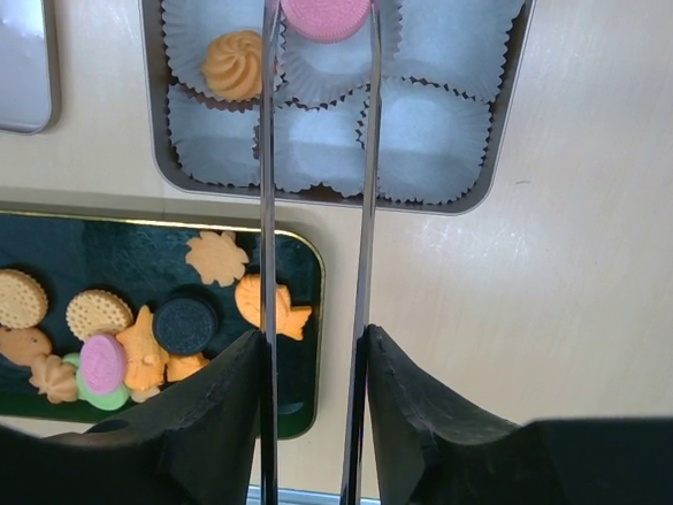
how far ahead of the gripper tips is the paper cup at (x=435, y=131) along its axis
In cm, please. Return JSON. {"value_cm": 14.8}
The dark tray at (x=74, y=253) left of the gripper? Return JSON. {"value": true}
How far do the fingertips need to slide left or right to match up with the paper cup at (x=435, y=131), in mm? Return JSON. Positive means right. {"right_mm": 65}
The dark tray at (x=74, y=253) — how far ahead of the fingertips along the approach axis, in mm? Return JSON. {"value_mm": 143}
